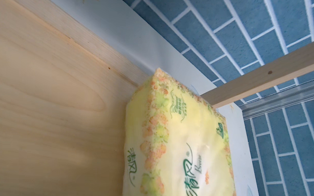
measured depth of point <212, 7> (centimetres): 27.5
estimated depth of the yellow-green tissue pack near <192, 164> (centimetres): 11.1
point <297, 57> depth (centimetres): 15.6
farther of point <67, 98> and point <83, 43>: point <83, 43>
